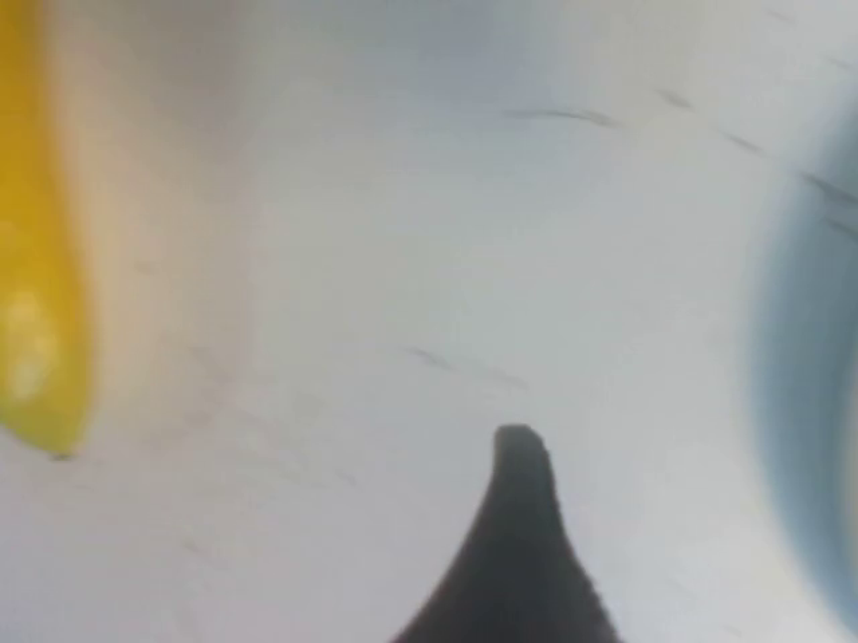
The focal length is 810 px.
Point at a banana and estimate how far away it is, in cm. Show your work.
Position in the image: (34, 281)
Opposite edges: (46, 73), (46, 450)
Size in pixels = 450 − 73 = 377 px
Real size ≈ 9.2 cm
Depth = focal length × real size ÷ size in pixels = 810 × 9.2 ÷ 377 = 19.8 cm
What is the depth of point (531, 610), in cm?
6.9
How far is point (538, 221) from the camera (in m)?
0.205
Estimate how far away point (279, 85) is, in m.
0.201
